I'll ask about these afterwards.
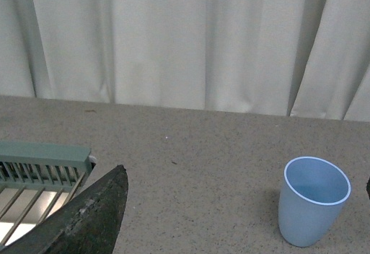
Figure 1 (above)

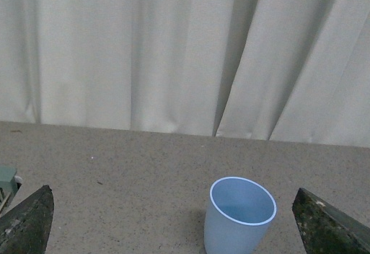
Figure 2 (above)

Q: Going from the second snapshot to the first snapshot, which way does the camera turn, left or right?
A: left
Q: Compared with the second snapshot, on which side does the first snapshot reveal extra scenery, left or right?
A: left
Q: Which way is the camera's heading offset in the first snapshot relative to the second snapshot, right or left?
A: left
